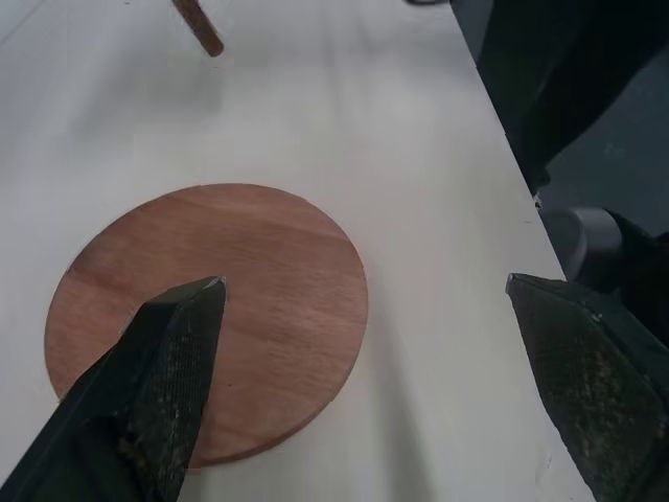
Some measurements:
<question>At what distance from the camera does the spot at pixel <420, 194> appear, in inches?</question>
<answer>about 9.4 in</answer>
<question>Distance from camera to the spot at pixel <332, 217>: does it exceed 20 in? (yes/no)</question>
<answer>no</answer>
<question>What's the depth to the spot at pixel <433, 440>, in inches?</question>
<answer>about 6.3 in</answer>
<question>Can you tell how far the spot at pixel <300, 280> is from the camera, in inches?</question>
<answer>about 7.4 in</answer>
